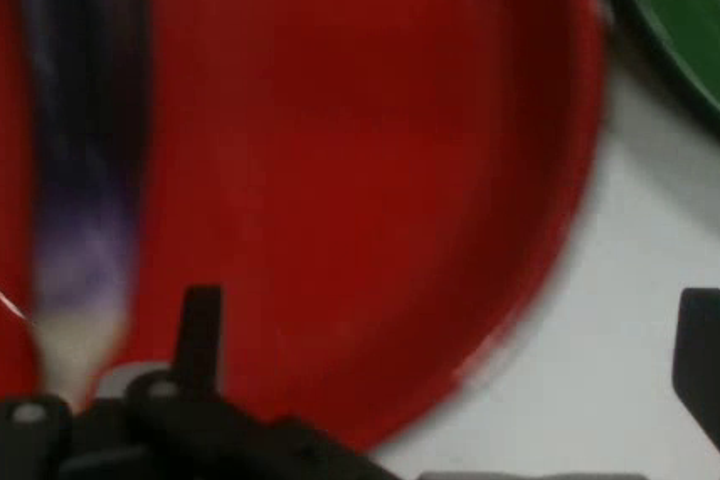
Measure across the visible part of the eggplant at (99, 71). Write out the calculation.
True size ≈ 3.5 cm
Edges: (33, 77), (149, 68)
Size in the image = √((149 - 33)² + (77 - 68)²) = 116 px
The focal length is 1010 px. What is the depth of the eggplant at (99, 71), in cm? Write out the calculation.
Depth = focal length · true size / size in the image = 1010 · 3.5 / 116 = 30.5 cm
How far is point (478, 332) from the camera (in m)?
0.290
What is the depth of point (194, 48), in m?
0.331
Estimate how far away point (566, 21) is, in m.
0.299
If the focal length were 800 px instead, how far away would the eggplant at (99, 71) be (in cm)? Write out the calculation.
Depth = focal length · true size / size in the image = 800 · 3.5 / 116 = 24.1 cm
